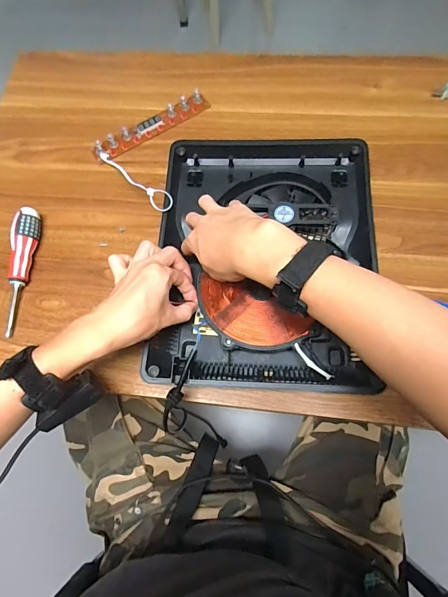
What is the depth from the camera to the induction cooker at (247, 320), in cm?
48.0
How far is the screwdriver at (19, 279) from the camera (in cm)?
51.5
